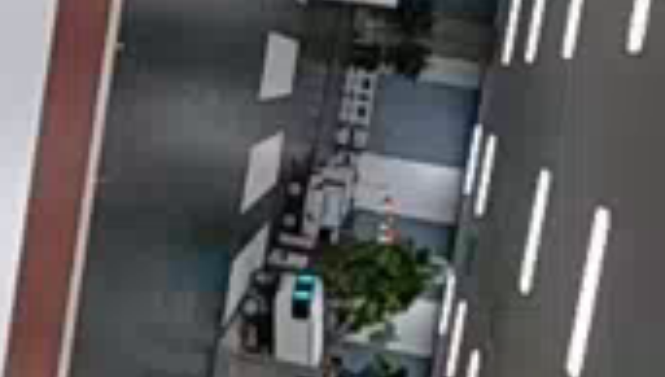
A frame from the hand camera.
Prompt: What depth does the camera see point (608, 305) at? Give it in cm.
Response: 602.9 cm

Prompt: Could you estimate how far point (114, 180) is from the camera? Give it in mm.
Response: 3469 mm

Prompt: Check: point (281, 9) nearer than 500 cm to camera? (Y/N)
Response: N

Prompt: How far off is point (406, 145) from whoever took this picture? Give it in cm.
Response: 1357.7 cm

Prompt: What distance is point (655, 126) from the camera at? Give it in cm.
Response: 557.0 cm

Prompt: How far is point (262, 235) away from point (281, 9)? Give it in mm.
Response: 2254 mm

